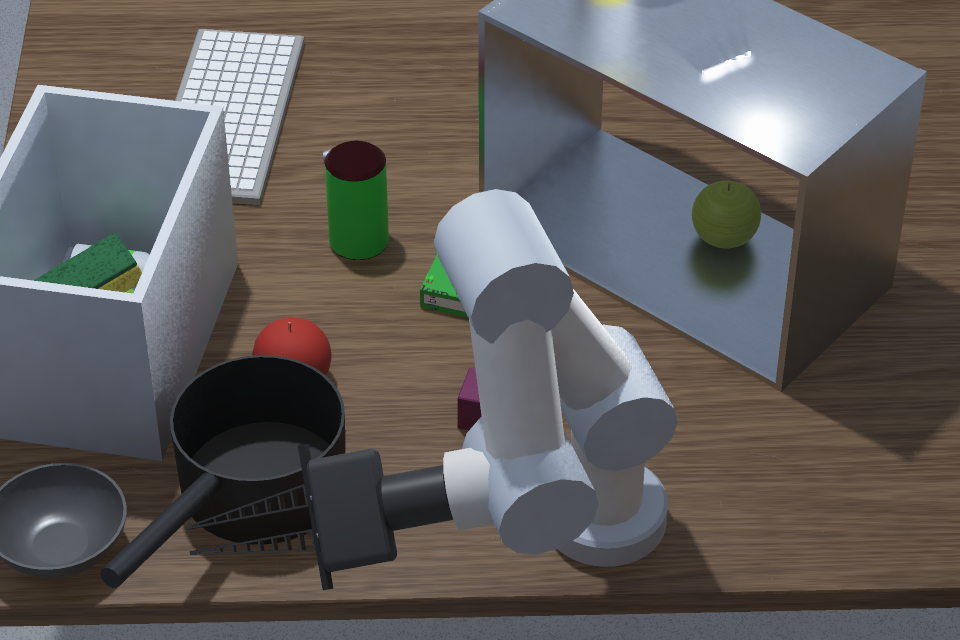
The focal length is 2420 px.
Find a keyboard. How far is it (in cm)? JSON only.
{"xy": [245, 96], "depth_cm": 284.3}
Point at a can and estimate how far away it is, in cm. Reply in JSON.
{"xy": [357, 200], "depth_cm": 259.7}
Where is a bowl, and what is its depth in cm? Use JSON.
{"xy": [59, 519], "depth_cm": 238.4}
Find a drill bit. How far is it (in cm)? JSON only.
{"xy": [725, 63], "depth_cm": 243.3}
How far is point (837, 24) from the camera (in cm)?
297.0
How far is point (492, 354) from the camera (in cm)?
209.3
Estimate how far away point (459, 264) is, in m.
2.08
